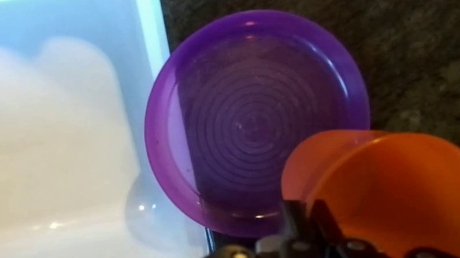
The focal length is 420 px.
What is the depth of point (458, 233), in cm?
19.0
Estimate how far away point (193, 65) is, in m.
0.344
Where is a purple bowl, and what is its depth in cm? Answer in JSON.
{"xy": [251, 122], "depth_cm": 36.4}
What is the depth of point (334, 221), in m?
0.149
